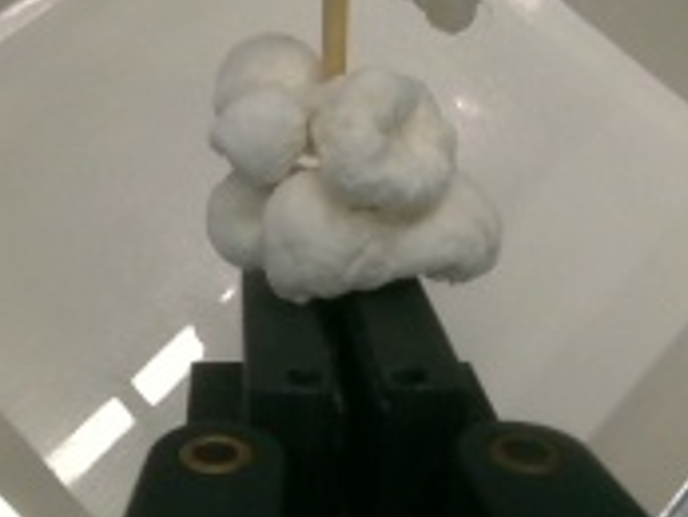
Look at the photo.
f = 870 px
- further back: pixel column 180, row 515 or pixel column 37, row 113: Pixel column 37, row 113
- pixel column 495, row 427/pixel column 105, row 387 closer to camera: Pixel column 495, row 427
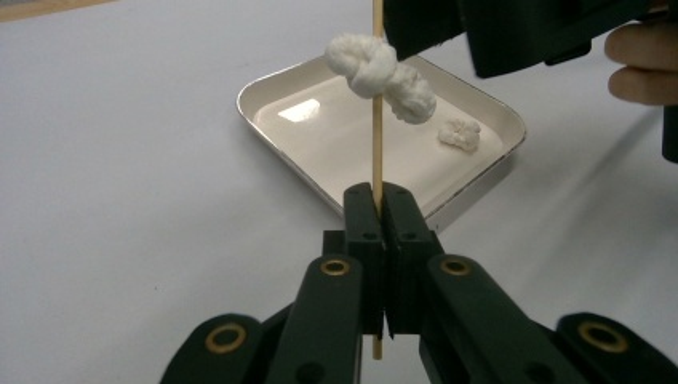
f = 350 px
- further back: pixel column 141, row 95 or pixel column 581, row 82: Pixel column 581, row 82
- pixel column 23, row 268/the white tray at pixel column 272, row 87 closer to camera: Pixel column 23, row 268
